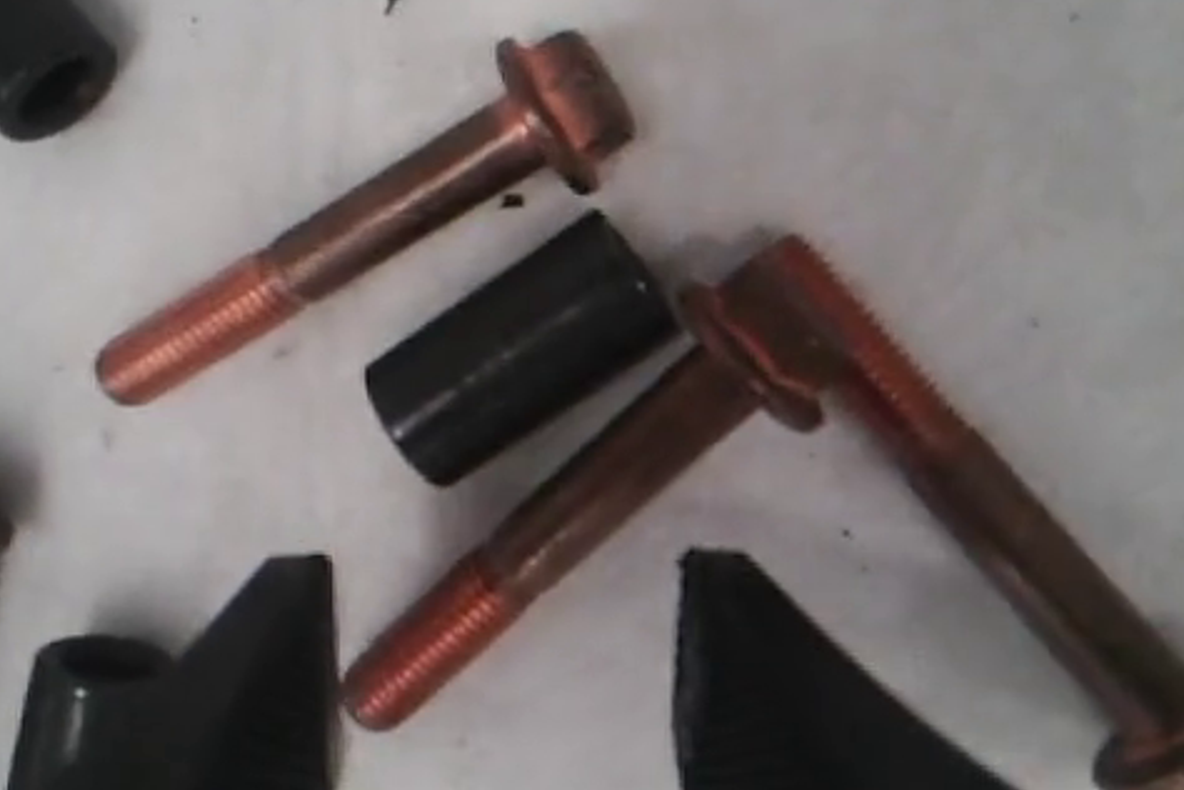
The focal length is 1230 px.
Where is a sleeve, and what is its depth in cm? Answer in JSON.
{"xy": [520, 346], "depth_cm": 14.3}
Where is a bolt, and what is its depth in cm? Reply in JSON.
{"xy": [578, 516], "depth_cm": 14.3}
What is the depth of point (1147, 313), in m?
0.143
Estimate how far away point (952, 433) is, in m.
0.140
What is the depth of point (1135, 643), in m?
0.135
